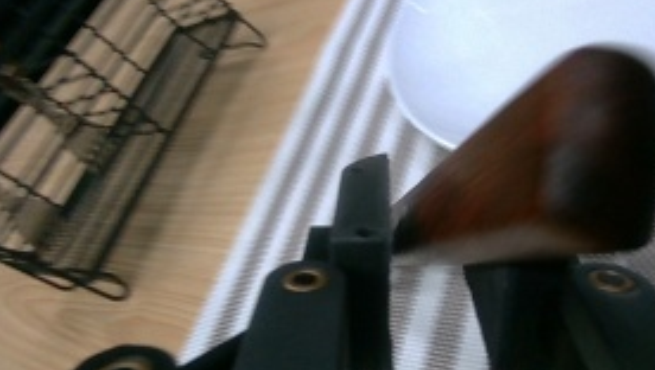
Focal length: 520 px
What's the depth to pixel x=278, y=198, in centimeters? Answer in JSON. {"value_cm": 27.7}
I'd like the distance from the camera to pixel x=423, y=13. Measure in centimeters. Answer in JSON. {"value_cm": 27.2}
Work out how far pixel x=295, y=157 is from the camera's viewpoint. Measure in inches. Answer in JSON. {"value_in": 11.3}
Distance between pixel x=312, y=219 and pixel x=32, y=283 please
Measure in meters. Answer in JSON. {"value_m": 0.248}
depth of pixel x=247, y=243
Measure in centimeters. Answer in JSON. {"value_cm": 27.2}
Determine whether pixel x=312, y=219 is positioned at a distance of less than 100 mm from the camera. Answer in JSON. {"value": false}
